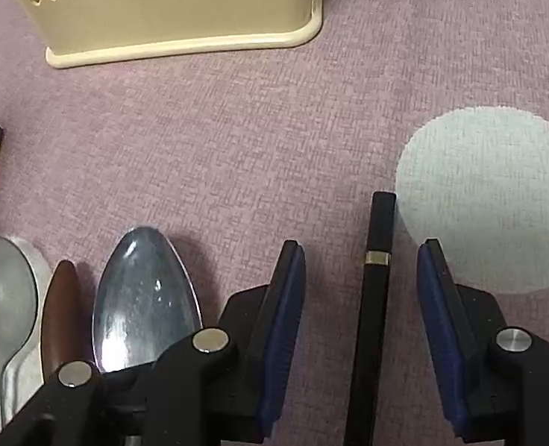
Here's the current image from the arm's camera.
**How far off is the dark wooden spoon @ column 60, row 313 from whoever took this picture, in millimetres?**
Around 128mm

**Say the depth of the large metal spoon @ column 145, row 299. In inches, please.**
Around 4.6in

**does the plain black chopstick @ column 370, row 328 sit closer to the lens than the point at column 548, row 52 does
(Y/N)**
Y

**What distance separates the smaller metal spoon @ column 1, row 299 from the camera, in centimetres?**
Around 13.3cm

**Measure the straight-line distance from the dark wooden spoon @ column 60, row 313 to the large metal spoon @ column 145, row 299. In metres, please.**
Around 0.034m

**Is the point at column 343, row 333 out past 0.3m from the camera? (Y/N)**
N

